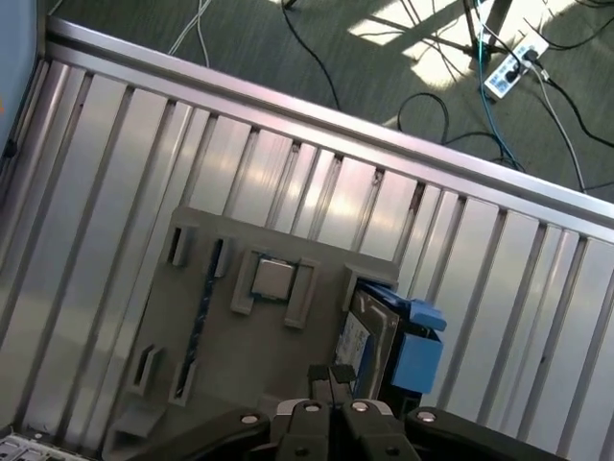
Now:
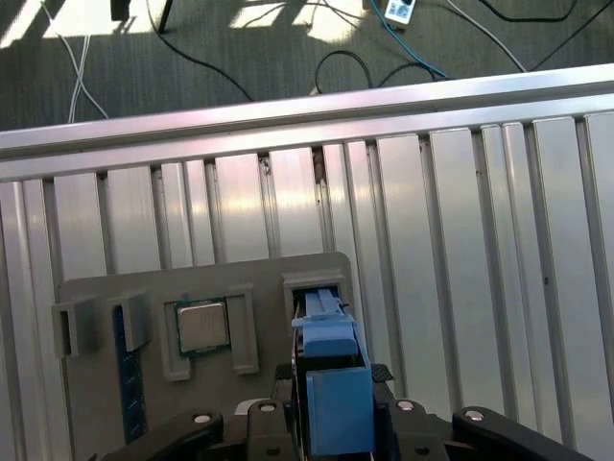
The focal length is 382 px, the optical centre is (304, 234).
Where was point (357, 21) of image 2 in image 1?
[458, 76]
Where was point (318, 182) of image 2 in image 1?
[410, 210]
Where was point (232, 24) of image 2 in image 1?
[350, 29]
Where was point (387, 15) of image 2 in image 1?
[486, 83]
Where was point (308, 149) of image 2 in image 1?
[415, 182]
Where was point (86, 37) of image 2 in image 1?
out of view
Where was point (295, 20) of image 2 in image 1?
[405, 50]
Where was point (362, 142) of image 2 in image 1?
[456, 195]
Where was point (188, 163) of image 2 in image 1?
[322, 151]
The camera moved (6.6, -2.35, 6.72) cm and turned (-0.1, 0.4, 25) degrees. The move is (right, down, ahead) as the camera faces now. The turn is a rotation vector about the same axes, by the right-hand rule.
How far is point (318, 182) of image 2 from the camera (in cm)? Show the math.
Match in image 1: (410, 210)
Lens distortion: small
Without the rotation = (410, 210) rotated by (0.1, -0.4, -25) degrees = (387, 167)
Parallax in x = 387 - 318 = 69 px
Pixels from centre = 387 - 304 = 83 px
Depth = (focal length × move right - pixels from centre × move ahead) / parallax = (382 × 6.6 - 83 × 6.72) / 69 = (2521.2 - 557.76) / 69 = 1963.44 / 69 = 28.5 cm
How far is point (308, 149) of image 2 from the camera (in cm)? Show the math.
Match in image 1: (415, 182)
Lens distortion: small
Without the rotation = (415, 182) rotated by (0.1, -0.4, -25) degrees = (380, 140)
Parallax in x = 380 - 308 = 72 px
Pixels from centre = 380 - 304 = 76 px
Depth = (focal length × move right - pixels from centre × move ahead) / parallax = (382 × 6.6 - 76 × 6.72) / 72 = (2521.2 - 510.72) / 72 = 2010.48 / 72 = 27.9 cm
